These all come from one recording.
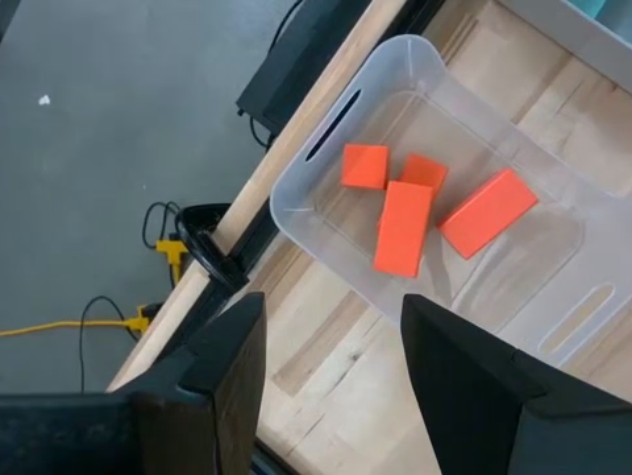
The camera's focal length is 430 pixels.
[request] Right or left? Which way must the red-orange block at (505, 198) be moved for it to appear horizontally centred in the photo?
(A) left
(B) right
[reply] A
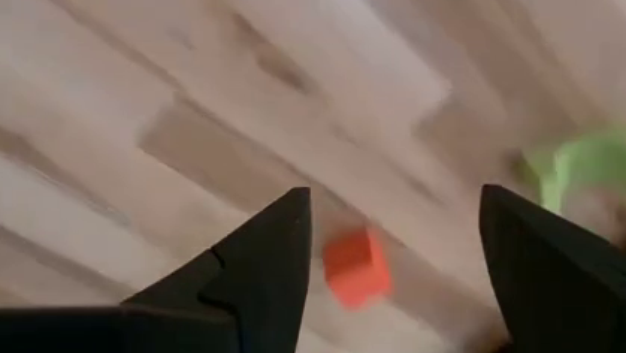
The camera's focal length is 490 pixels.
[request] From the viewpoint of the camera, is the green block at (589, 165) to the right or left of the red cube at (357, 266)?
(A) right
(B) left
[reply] A
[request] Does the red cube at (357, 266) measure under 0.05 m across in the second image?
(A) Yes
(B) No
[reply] A
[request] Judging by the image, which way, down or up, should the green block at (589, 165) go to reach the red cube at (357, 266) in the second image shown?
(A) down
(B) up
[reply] A
